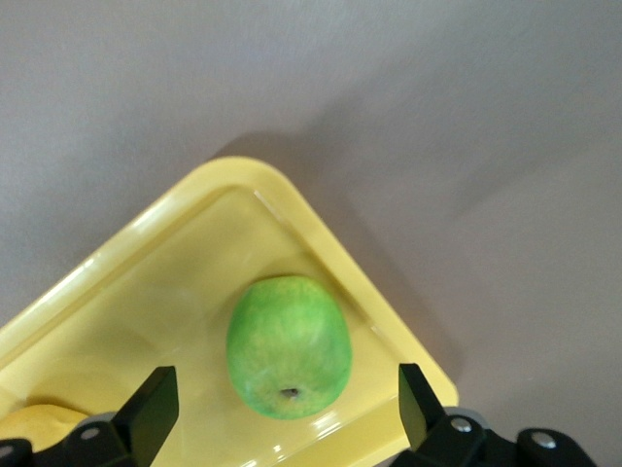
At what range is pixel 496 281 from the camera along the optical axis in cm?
27.4

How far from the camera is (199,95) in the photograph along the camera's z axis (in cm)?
20.7

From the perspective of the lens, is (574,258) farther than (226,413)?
No

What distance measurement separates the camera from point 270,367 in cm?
20.0

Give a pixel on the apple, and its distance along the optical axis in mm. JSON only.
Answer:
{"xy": [289, 345], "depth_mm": 199}

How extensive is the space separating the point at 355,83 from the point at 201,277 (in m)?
0.155

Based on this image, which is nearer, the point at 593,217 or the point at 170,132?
the point at 170,132

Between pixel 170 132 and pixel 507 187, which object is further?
pixel 507 187

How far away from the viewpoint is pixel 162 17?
191 millimetres

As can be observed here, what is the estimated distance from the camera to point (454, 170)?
23.6cm

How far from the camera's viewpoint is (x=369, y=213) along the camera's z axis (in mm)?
245

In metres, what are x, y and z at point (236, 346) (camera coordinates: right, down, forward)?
(-0.043, 0.062, 0.210)

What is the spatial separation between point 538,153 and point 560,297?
0.120 meters

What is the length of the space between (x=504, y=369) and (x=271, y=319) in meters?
0.221

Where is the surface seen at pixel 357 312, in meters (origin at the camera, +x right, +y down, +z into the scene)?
(0.031, 0.056, 0.270)

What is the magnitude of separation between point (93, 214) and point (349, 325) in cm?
18.6

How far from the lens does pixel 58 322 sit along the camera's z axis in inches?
9.94

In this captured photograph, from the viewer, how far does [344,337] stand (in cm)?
21.8
